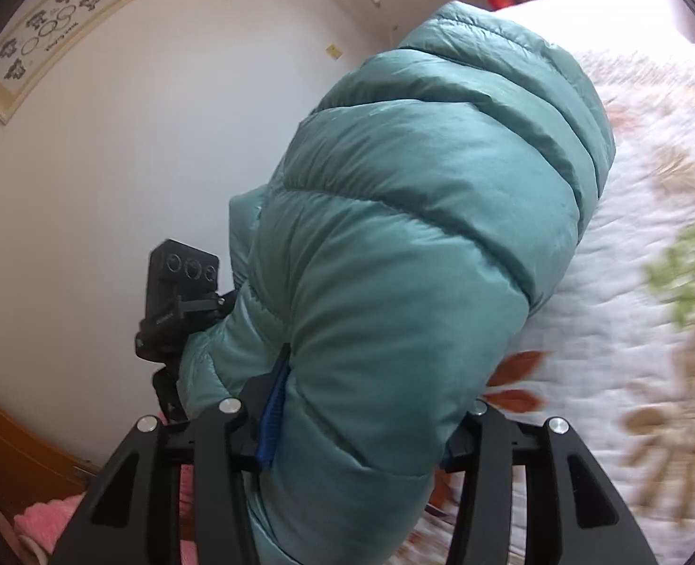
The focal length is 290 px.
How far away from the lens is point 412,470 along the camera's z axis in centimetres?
6.4

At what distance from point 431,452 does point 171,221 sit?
3.249 feet

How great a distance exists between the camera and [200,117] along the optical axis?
832 mm

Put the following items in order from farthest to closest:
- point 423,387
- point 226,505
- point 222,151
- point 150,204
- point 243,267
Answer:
point 222,151
point 150,204
point 243,267
point 423,387
point 226,505

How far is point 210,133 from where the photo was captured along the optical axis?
34.09 inches

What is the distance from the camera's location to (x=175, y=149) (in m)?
0.79

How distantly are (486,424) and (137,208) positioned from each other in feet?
3.32

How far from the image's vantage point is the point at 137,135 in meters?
0.69

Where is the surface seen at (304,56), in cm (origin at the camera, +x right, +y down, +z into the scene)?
(-21.8, -110.7, 108.8)

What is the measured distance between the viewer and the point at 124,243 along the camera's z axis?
70.5cm

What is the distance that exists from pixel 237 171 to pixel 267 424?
1.06 meters

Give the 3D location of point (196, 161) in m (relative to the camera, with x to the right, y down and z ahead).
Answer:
(-0.530, -0.420, 0.847)

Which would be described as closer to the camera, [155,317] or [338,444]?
[338,444]

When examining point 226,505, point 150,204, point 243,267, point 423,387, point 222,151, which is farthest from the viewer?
point 222,151

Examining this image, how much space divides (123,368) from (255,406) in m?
0.94

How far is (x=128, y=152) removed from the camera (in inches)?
26.77

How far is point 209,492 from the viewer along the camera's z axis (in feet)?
0.15

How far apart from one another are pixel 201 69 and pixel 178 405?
118.9cm

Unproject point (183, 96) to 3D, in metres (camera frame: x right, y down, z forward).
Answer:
(-0.614, -0.683, 0.772)

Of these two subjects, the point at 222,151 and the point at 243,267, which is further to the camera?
the point at 222,151

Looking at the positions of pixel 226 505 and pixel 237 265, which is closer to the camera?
pixel 226 505

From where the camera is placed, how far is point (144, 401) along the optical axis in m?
0.71

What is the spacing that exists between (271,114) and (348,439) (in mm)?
1247
